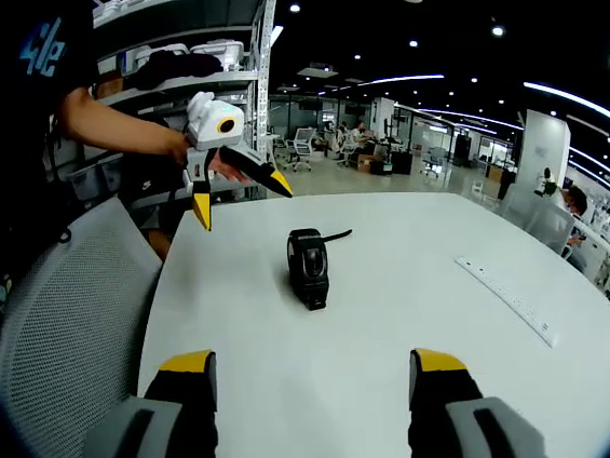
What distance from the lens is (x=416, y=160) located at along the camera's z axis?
505.6 centimetres

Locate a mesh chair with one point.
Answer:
(64, 314)

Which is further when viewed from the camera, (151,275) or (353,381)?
(151,275)

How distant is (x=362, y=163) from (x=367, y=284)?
484.5cm

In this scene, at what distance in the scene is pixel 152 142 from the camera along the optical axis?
29.0 centimetres

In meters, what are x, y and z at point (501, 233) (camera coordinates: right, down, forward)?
(0.653, 0.001, 0.556)

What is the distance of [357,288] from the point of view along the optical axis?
0.33 metres

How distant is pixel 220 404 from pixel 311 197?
61.6 cm

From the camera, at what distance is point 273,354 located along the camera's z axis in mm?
227

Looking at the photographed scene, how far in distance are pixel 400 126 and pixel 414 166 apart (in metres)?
1.26

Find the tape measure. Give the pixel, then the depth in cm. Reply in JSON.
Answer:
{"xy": [308, 264], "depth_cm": 29.0}

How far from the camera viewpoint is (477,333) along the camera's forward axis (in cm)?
23.6

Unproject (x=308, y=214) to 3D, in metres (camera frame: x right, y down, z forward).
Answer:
(0.008, -0.037, 0.587)

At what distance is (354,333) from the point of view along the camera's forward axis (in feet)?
0.84

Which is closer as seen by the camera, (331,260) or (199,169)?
(199,169)

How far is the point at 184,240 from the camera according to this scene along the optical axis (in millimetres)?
452

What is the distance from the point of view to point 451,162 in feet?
16.54

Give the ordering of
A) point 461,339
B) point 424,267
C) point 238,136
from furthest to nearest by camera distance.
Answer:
point 424,267
point 238,136
point 461,339

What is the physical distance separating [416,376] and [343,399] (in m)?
0.16
